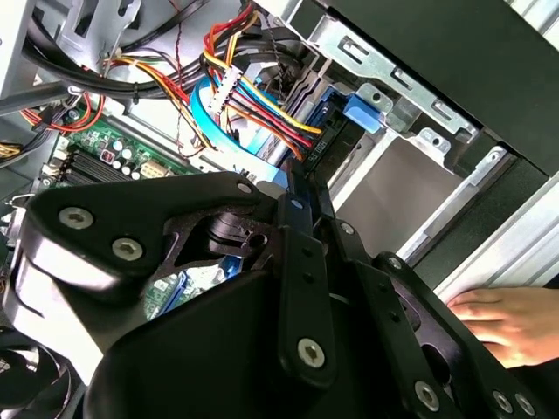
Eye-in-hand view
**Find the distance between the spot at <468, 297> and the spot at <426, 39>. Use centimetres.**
34.7

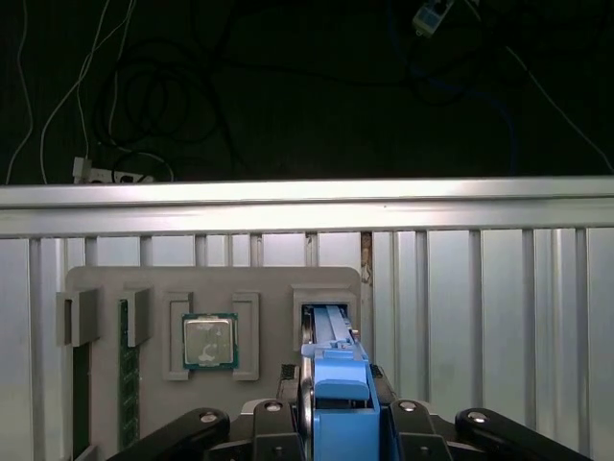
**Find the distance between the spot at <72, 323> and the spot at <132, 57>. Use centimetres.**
111.0

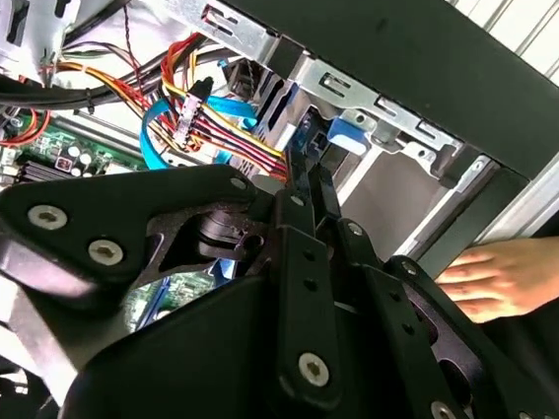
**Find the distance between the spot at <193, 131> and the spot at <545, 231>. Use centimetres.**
45.9

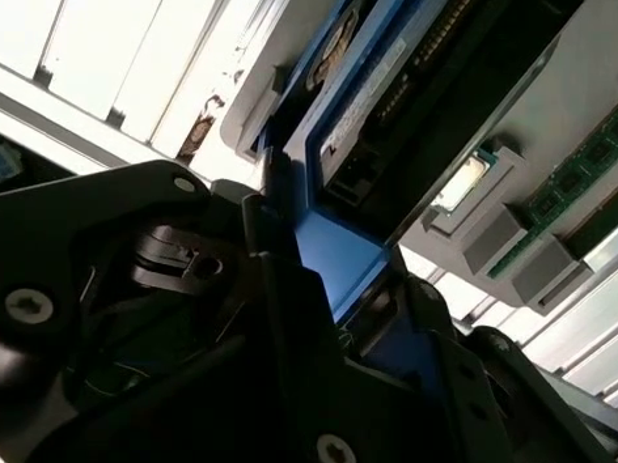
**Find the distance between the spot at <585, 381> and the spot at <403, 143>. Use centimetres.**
31.9

